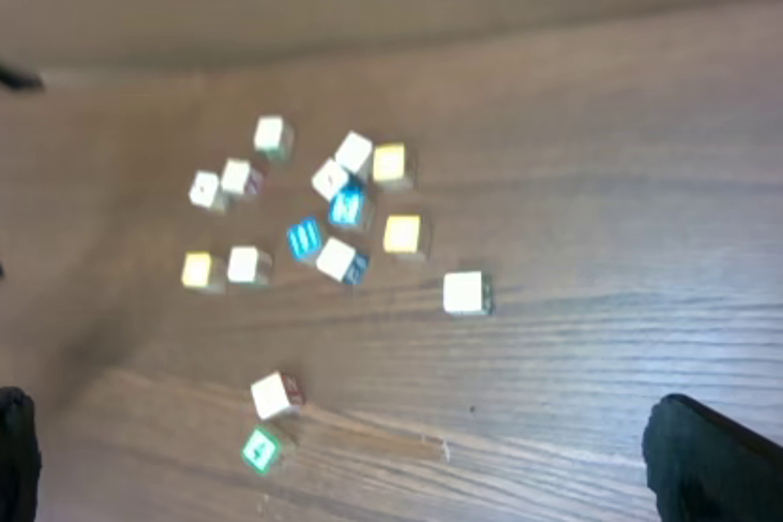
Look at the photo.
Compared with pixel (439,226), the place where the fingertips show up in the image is lower.
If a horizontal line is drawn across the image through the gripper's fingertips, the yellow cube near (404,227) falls above it.
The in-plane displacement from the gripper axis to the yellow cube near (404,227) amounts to 4.1 centimeters to the right and 17.4 centimeters down.
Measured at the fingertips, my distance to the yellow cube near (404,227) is 44.5 centimeters.
